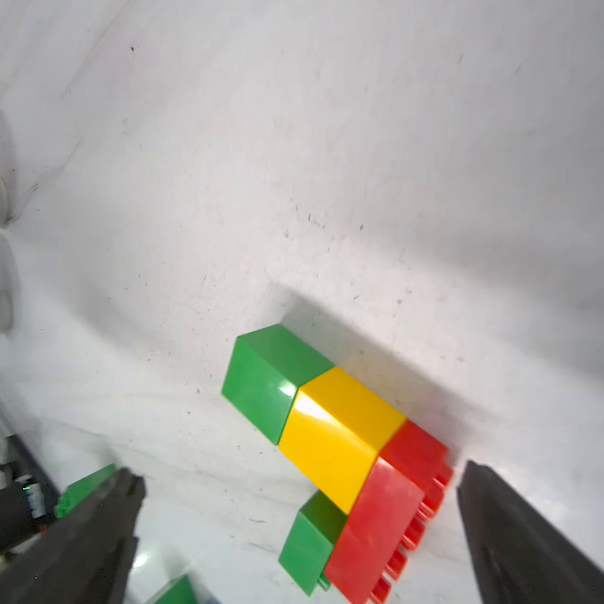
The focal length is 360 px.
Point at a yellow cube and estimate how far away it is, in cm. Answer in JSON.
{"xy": [340, 425], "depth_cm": 13.6}
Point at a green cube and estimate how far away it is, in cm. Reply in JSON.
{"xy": [273, 365], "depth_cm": 15.4}
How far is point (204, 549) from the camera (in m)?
0.25
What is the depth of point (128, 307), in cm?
27.8
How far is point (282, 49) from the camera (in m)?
0.17
